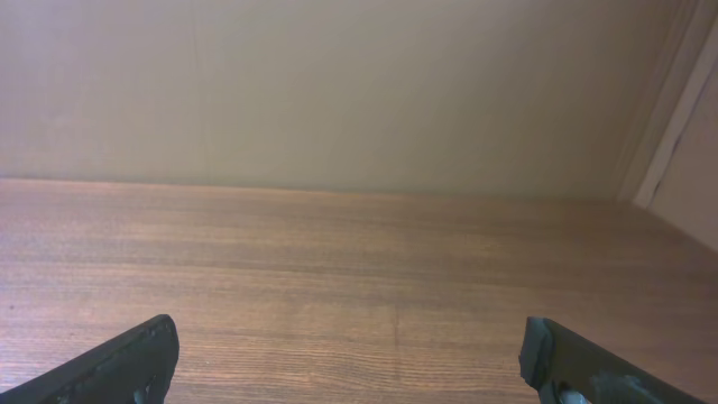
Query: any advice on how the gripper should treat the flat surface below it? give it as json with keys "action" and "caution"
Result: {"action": "approach slowly and stop at light contact", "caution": "don't press or drag the fingertips, they could scratch it"}
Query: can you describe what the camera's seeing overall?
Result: it's a pretty bare view of a brown, wood-grained surface with a plain beige backdrop behind it. two dark gripper fingers poke in from the bottom corners, and there's a pale vertical edge over on the right.
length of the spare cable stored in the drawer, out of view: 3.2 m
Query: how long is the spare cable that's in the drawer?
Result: the spare cable is 3.2 m long.
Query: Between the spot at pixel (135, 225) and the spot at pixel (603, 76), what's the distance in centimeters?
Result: 74.1
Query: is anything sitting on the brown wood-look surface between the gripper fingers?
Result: no, the surface between the two fingers is empty.
